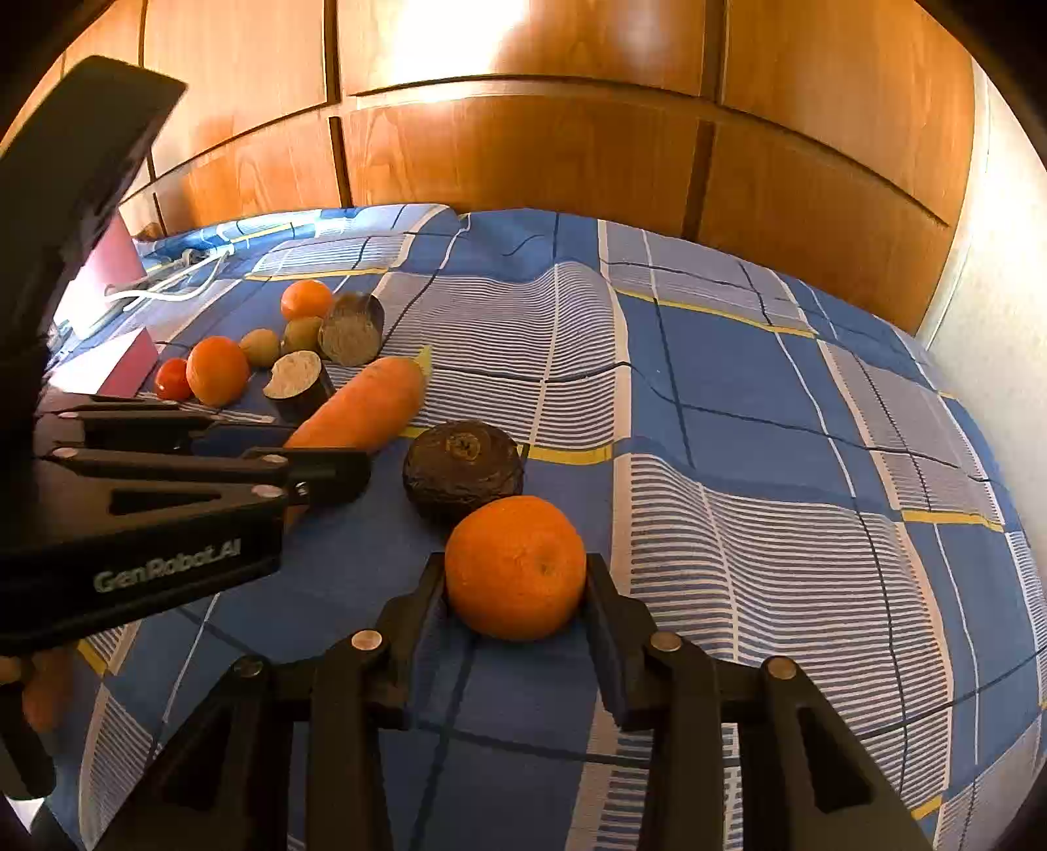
**Which way would a fan aimed from the small red tomato at 172,385 at the orange at 514,560 push the air, right or left as seen by the camera?**
Right.

**Put a dot at the midpoint of the orange at 514,560 and the small red tomato at 172,385: is the small red tomato at 172,385 to the dot's left or right?**
Left.

**If you ran a tape measure from the lens to each object, which of the small red tomato at 172,385 or the orange at 514,560 would give the larger reading?**
The small red tomato.

**If the camera may only move in a straight line, which of the small red tomato at 172,385 or the orange at 514,560 is the longer trip to bump?**
The small red tomato.

